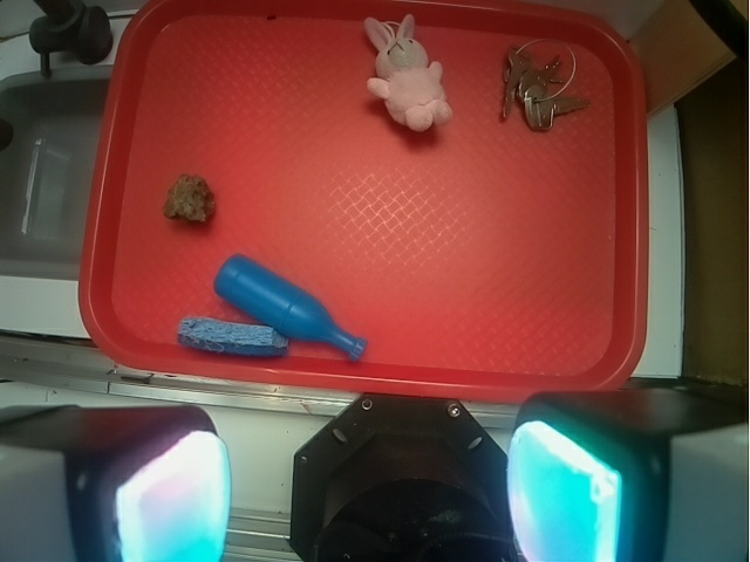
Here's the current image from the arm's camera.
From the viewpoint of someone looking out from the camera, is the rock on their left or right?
Left
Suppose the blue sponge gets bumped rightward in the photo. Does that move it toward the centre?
Yes
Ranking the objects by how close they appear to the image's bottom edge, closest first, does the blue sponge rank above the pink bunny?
Yes
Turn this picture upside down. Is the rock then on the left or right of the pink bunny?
Right
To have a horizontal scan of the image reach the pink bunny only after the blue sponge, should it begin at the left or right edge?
Left
